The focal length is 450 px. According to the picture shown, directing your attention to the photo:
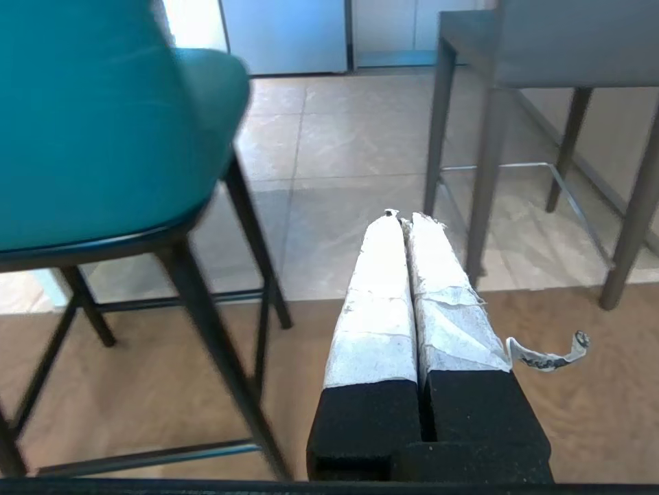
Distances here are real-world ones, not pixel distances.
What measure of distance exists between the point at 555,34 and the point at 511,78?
0.087 m

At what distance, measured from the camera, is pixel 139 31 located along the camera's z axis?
33.1 cm

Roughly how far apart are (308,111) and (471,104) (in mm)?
772

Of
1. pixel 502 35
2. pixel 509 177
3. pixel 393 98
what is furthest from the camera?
pixel 393 98

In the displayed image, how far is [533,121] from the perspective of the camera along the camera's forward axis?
187.2cm

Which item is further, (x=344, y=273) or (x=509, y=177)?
(x=509, y=177)

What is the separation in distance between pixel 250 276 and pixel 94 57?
0.909 meters

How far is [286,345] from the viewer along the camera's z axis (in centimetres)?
101.5

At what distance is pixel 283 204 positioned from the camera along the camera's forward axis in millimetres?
1472

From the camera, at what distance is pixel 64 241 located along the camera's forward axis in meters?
0.413

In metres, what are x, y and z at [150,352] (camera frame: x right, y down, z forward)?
(-0.400, 0.236, 1.032)

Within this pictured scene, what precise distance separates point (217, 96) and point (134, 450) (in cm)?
68.0

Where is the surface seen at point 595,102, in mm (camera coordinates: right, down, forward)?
(829, -453, 1328)

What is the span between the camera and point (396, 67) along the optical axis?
8.352 ft

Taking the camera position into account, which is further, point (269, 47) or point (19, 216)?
point (269, 47)

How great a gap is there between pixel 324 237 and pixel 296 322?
33.2cm

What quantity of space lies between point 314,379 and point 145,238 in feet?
1.964

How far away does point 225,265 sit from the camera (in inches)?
49.02

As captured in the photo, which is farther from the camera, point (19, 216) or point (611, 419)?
point (611, 419)

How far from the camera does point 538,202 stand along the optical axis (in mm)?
1392

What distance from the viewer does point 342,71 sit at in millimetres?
2478

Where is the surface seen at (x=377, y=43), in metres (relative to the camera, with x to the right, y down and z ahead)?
(0.273, -1.133, 2.476)

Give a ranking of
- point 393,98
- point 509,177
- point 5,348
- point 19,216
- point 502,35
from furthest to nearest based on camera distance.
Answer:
1. point 393,98
2. point 509,177
3. point 5,348
4. point 502,35
5. point 19,216
